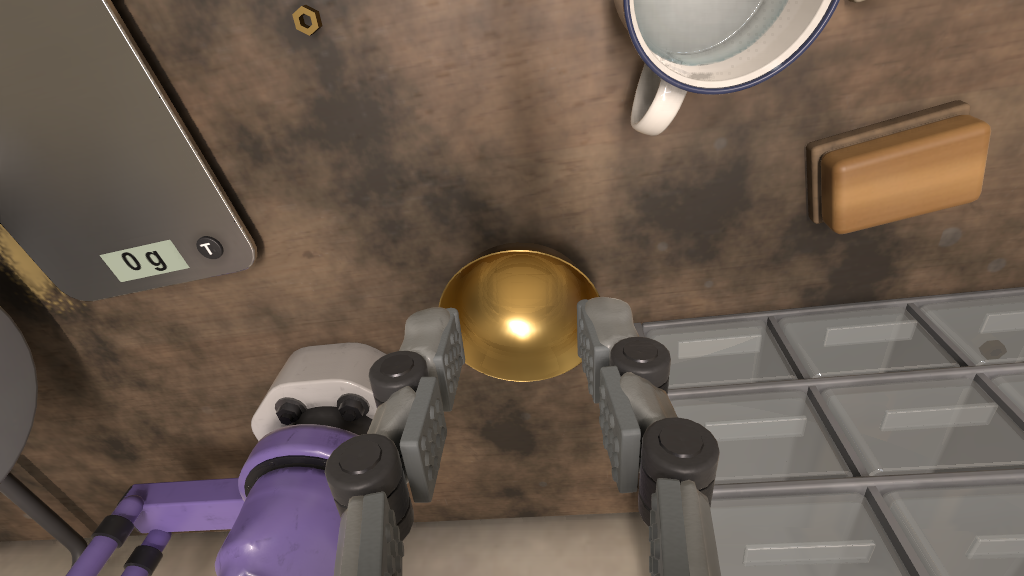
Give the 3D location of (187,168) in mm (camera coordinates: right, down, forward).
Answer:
(-209, -77, 333)

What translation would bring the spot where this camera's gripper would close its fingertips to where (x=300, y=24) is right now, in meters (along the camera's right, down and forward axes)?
(-0.121, -0.167, 0.164)

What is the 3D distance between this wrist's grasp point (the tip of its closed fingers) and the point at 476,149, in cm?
23.4

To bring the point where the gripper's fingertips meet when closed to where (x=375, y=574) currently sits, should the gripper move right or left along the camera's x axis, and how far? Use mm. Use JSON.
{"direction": "left", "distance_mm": 22}

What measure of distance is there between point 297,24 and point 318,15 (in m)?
0.01

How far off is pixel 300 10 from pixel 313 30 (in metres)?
0.01

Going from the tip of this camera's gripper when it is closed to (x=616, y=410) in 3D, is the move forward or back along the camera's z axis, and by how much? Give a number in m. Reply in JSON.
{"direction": "back", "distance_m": 0.030}

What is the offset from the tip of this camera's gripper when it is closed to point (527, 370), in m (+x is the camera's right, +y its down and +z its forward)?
(0.010, 0.046, 0.270)

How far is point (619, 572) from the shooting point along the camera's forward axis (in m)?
0.51

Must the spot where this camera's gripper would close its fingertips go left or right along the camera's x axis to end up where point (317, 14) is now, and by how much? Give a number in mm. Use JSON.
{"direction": "left", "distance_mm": 112}

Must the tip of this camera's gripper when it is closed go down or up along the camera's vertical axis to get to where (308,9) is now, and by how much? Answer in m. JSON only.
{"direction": "up", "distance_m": 0.173}

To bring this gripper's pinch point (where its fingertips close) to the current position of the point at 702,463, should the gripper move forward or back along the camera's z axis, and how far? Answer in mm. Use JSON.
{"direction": "back", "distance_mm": 43}

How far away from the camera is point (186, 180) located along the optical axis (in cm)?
33.8

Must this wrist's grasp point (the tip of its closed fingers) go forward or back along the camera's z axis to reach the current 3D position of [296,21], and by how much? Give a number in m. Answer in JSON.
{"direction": "forward", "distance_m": 0.163}

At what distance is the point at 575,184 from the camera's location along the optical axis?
34.5cm

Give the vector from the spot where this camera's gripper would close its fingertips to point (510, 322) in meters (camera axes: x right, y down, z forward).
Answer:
(-0.003, 0.009, 0.281)

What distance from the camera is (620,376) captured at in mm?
108

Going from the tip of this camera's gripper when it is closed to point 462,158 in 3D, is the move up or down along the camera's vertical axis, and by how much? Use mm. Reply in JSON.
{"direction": "up", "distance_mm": 103}

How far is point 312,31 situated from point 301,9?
1.2cm

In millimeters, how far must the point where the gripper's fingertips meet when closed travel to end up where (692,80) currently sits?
172
